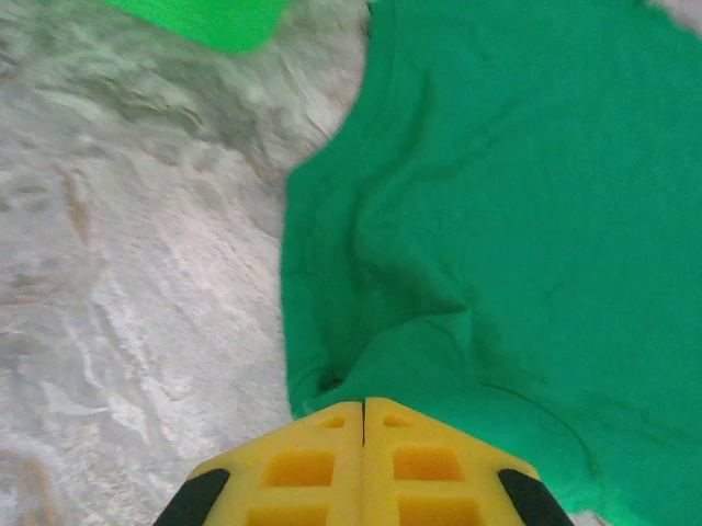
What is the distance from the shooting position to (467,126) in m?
0.333

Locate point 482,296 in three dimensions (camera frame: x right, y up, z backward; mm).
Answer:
(86, -22, -295)

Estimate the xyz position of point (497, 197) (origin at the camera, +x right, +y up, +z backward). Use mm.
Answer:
(105, 49, -321)

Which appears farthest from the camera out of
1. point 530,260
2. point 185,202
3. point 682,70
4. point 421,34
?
point 682,70

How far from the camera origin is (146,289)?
25.7 centimetres

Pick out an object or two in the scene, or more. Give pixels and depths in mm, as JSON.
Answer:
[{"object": "basket", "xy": [208, 15], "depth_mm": 256}]

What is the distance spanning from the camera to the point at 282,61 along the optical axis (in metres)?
0.316

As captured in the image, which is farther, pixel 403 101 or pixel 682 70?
pixel 682 70

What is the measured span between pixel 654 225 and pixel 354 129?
0.832 ft

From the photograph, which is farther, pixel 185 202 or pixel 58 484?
pixel 185 202

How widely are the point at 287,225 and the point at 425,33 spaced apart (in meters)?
0.202

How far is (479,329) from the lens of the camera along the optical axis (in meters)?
0.288

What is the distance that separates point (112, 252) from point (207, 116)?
11.0 centimetres

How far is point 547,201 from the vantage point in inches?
12.99

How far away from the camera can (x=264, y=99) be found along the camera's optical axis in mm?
305

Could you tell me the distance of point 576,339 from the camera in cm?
30.2

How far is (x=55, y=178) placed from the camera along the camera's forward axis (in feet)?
0.858

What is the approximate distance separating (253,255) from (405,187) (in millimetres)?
115
